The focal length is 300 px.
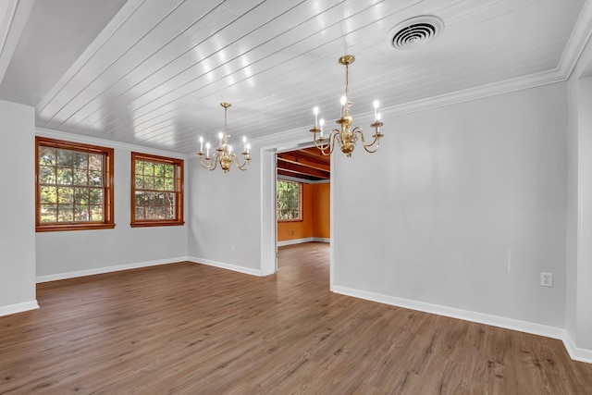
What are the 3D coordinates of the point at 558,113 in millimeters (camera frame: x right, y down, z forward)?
(2440, -783, 2766)

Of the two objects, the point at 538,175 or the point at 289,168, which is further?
the point at 289,168

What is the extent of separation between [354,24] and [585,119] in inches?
79.3

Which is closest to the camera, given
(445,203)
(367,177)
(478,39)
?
(478,39)

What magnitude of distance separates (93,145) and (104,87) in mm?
2931

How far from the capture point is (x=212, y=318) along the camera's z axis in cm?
328

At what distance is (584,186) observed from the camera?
234 centimetres

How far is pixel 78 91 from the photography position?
311 cm

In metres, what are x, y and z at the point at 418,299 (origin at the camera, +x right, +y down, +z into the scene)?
(1.45, 1.20, 3.51)

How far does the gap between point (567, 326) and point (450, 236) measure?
1201 millimetres

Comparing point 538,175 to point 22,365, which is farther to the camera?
point 538,175

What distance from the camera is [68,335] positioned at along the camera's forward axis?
2859 millimetres

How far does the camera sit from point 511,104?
2971mm

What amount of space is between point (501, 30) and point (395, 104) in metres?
1.54

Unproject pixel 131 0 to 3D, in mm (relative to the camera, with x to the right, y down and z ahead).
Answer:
(-949, -1139, 1718)

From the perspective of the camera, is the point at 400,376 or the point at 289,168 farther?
the point at 289,168

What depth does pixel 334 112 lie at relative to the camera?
381 cm

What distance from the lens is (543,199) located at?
9.23 ft

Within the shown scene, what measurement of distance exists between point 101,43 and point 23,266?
9.85 feet

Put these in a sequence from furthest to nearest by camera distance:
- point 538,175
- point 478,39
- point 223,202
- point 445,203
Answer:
1. point 223,202
2. point 445,203
3. point 538,175
4. point 478,39

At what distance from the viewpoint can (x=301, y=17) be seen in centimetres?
188

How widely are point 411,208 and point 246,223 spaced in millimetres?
3055

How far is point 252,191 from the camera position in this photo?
546 centimetres
